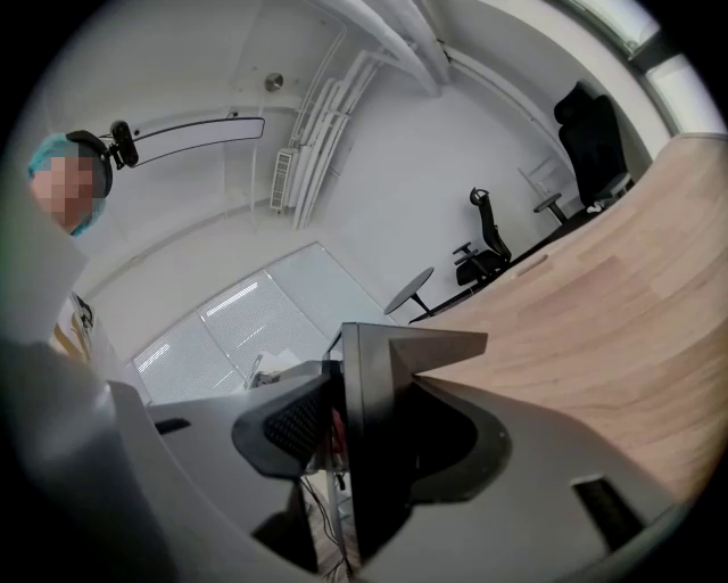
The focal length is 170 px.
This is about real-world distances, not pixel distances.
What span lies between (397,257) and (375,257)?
0.385m

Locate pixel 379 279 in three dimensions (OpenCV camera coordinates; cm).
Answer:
(21.3, -21.7, 293.6)

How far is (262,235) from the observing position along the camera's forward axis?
2.484 metres

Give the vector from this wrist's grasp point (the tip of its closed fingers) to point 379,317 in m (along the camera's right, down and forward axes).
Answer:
(0.218, 0.371, 2.794)

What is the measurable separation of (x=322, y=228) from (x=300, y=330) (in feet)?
6.423

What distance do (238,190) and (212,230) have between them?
73.8 cm

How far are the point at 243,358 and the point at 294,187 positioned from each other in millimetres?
2348

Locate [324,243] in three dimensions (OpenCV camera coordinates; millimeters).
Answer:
(-769, -896, 3023)

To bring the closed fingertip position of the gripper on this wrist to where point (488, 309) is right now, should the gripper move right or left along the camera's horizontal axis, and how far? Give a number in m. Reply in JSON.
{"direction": "right", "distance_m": 0.350}

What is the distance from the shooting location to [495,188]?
1.401 metres

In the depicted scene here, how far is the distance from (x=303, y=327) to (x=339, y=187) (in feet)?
7.180

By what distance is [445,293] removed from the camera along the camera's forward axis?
7.786ft

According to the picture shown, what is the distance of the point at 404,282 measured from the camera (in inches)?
106.03

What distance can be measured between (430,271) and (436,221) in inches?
28.37

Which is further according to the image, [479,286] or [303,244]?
[303,244]

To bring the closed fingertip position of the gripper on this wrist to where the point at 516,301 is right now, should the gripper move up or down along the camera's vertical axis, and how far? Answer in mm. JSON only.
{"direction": "up", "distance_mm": 31}

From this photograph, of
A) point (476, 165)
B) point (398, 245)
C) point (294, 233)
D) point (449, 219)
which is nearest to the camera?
point (476, 165)

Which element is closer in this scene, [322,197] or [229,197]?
[229,197]

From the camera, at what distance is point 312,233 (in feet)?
9.775

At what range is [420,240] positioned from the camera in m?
2.208

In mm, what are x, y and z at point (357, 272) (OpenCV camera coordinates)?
(-163, -345, 3023)

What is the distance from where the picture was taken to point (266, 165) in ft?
6.598

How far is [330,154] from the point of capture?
76.50 inches

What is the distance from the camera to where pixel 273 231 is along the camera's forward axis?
2.609m

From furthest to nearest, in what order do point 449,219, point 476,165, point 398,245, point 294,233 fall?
point 294,233
point 398,245
point 449,219
point 476,165

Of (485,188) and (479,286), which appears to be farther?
(479,286)

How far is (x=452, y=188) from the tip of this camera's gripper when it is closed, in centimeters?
221.1
